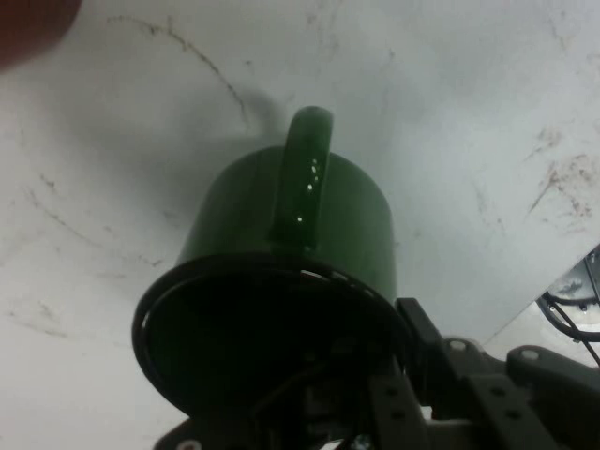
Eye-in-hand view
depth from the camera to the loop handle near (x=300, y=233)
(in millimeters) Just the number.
139

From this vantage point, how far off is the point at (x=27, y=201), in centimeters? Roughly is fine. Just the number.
26

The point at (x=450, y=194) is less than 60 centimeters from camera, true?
yes

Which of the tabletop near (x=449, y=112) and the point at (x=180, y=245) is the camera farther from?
point at (x=180, y=245)

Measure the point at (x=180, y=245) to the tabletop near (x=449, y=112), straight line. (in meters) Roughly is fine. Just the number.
0.14

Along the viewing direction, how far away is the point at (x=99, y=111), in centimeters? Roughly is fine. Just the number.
24

